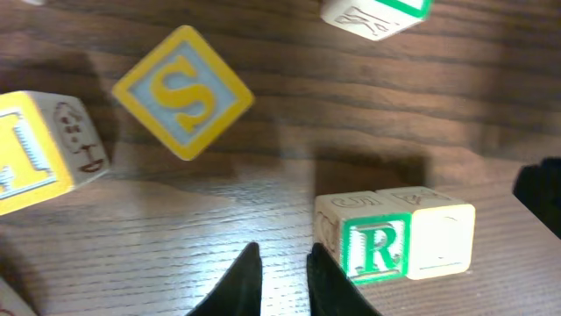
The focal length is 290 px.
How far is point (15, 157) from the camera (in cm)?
7.7
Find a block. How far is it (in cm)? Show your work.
Pixel: (181, 91)
Endpoints: (148, 55), (219, 134)
Apparent size = sqrt((219 - 148)^2 + (134 - 55)^2) = 106 px
True size: about 3.0 cm
Distance = focal length * true size / apparent size = 290 * 3.0 / 106 = 8.2 cm
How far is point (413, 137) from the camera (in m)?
0.140
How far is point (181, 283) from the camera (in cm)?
12.4
